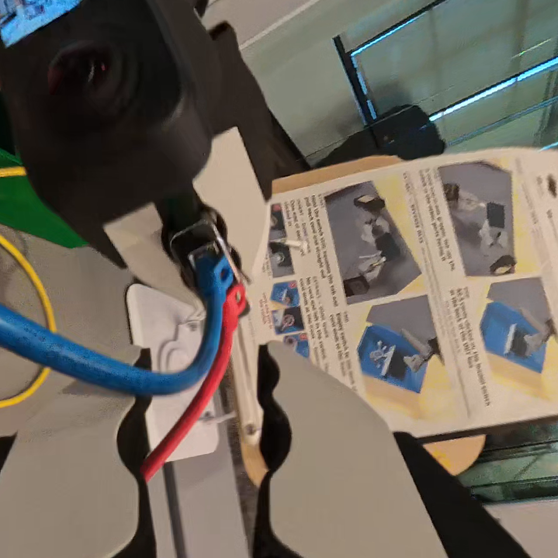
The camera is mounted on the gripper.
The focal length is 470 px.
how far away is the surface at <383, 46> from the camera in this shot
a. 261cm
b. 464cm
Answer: b. 464cm
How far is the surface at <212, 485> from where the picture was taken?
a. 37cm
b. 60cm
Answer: b. 60cm
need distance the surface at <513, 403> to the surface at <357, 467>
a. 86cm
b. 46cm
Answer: b. 46cm
